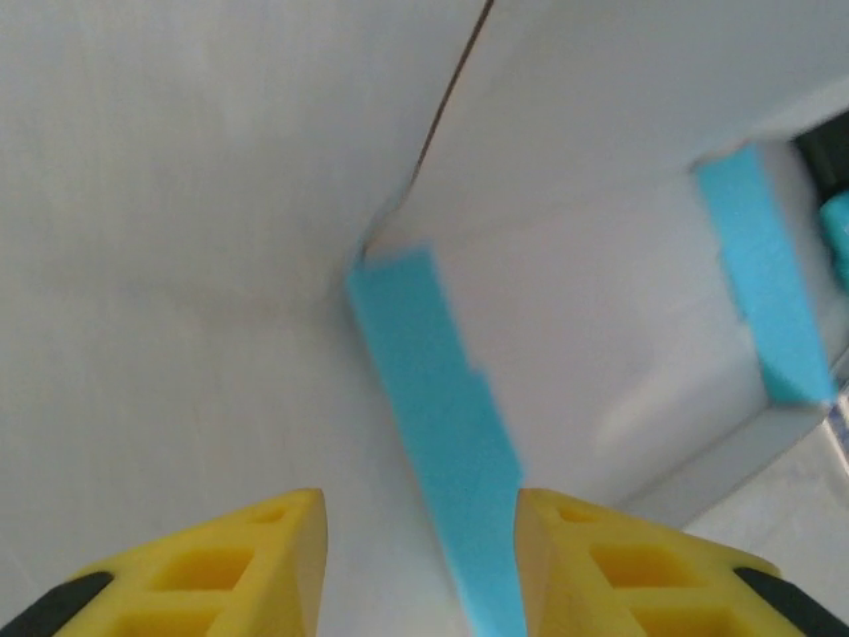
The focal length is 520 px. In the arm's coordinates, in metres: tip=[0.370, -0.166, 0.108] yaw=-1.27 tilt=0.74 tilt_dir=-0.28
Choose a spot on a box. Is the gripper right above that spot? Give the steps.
Box: pixel (597, 331)
Going straight down, the gripper lands at: (298, 462)
Error right in the picture ≈ 0.129 m
Error up in the picture ≈ 0.049 m
Picture right, in the arm's axes = (cos(yaw), sin(yaw)) = (cos(-1.27), sin(-1.27)) = (0.296, -0.955)
Picture up, in the arm's axes = (-sin(yaw), cos(yaw)) = (0.955, 0.296)
Move = error right × picture right + error up × picture up = 0.129 × (0.296, -0.955) + 0.049 × (0.955, 0.296) = (0.085, -0.109) m
Goal = tip + move = (0.370, -0.166) + (0.085, -0.109) = (0.455, -0.275) m
Length of the move = √(0.085² + (-0.109)²) = 0.138 m
Lined up (within 0.02 m)? 0.138 ≥ 0.02, so no
